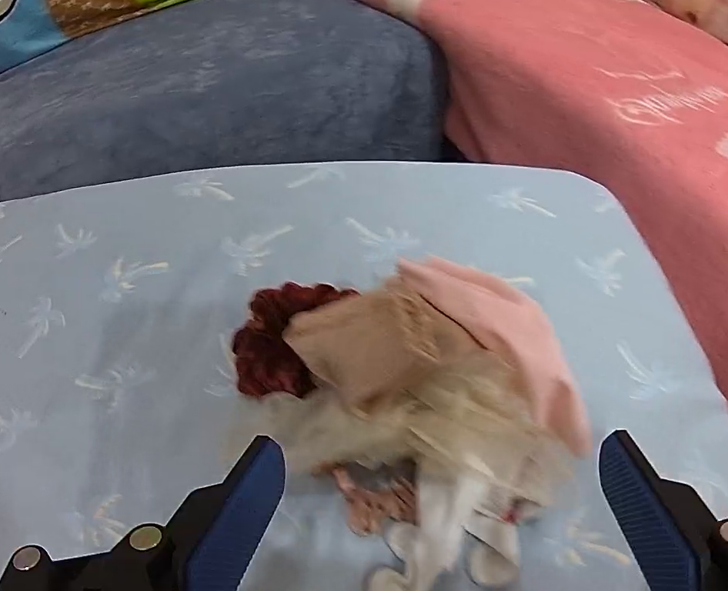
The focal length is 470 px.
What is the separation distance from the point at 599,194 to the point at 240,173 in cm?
31.2

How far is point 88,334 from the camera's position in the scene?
277mm

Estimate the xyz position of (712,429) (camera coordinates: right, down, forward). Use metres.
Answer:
(0.223, 0.088, 0.237)

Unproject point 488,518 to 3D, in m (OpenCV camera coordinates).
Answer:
(0.058, 0.109, 0.207)

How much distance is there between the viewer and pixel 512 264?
0.319 m

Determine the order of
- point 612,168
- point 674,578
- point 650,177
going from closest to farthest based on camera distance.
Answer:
point 674,578, point 650,177, point 612,168

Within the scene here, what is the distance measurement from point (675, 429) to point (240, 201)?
34.5 cm

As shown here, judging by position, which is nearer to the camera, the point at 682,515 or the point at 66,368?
the point at 682,515

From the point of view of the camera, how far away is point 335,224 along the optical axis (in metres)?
0.337

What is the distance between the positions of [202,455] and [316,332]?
109 millimetres

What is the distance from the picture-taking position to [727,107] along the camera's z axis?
1.479 feet

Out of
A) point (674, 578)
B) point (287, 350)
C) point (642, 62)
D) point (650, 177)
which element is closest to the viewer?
point (674, 578)

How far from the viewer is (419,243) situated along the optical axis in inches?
12.87

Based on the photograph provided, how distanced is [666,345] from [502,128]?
0.365 metres

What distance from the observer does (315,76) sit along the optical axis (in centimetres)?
55.3

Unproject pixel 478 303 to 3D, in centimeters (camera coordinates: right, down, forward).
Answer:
(4.6, 0.3, 18.8)

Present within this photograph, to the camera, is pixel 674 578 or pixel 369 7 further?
pixel 369 7

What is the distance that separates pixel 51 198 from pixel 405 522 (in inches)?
15.90

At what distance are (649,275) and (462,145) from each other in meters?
0.413

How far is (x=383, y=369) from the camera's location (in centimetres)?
17.1

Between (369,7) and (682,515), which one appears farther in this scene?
(369,7)

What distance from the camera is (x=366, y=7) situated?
2.177ft

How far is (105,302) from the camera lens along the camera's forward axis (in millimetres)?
292
